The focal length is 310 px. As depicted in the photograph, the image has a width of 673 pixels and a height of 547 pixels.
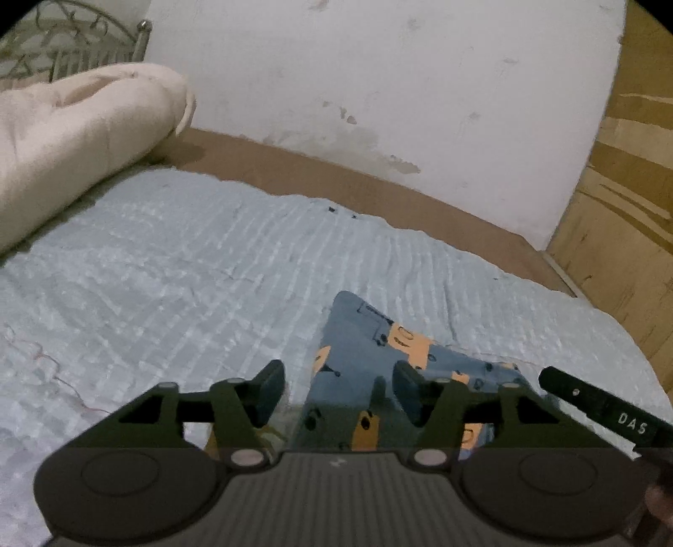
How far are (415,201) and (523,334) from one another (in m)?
0.82

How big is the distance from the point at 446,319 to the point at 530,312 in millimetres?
197

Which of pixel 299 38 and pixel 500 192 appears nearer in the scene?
pixel 299 38

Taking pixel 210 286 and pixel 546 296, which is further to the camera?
pixel 546 296

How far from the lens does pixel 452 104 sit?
1080mm

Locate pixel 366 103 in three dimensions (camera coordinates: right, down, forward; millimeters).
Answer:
(102, -785, 1137)

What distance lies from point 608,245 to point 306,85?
139.4 centimetres

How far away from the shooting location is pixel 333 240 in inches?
18.28

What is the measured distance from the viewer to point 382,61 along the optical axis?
3.379 feet

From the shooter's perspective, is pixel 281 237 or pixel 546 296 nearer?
pixel 281 237

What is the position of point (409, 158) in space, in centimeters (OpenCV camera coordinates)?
(28.7, -56.7, 123.6)

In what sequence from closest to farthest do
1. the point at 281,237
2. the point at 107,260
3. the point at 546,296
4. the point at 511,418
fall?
the point at 511,418 < the point at 107,260 < the point at 281,237 < the point at 546,296

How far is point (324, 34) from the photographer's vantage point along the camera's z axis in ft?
3.25

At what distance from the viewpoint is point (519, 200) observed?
1231 millimetres

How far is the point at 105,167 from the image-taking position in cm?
38.9

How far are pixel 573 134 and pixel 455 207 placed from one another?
72.5 centimetres

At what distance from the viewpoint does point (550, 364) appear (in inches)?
13.76

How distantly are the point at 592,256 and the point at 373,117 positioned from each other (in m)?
1.08

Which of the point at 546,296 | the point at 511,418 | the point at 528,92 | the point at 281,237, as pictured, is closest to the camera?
the point at 511,418

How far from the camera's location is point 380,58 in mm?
1025

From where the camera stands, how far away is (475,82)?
1.01 metres

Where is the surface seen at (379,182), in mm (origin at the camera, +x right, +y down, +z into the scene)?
(150, -432, 1193)

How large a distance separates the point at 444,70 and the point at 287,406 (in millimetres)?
1358
